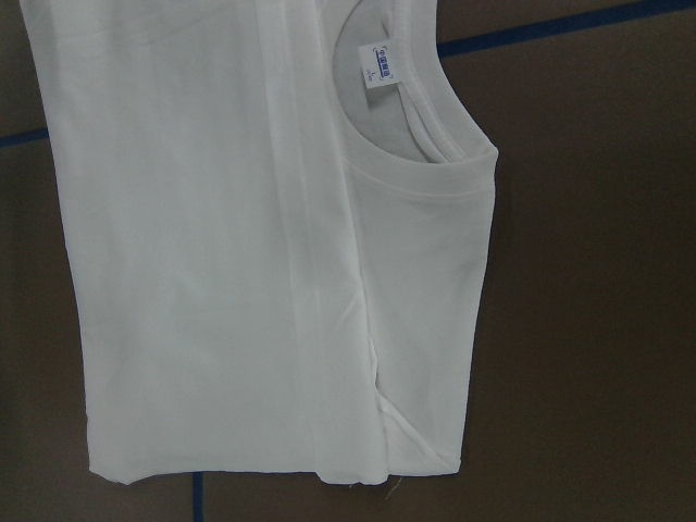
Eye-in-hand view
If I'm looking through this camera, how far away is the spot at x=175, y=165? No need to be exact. About 41 centimetres.
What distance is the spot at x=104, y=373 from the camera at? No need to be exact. About 43 centimetres.
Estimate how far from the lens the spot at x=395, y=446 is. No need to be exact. About 34 centimetres.
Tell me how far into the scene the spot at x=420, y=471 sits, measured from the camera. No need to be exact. About 33 centimetres.
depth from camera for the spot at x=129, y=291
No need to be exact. About 42 centimetres.
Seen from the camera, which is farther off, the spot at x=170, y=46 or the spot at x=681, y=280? The spot at x=170, y=46.
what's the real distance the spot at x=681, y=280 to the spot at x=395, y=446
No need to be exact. About 20 centimetres.
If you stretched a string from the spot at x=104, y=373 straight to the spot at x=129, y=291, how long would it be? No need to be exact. About 7 centimetres.
